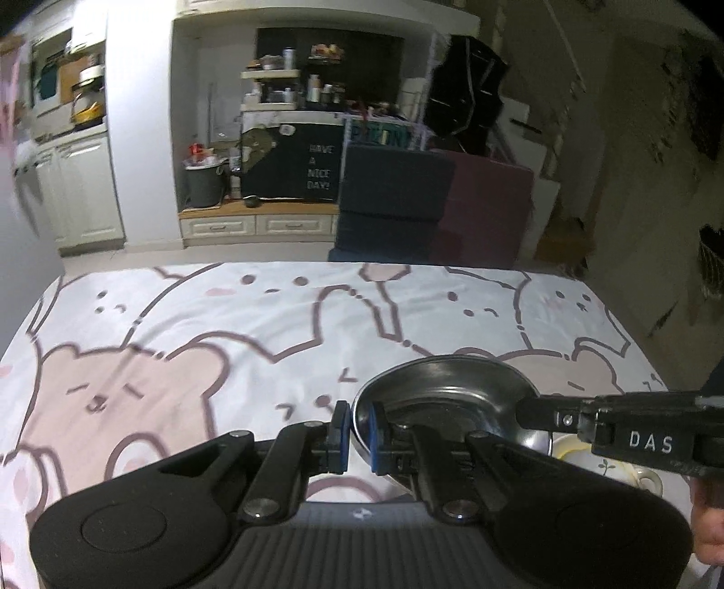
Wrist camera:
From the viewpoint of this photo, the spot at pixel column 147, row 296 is 0.48 m away.
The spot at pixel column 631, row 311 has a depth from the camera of 2.11 m.
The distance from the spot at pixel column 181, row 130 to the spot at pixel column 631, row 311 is 3.51 m.
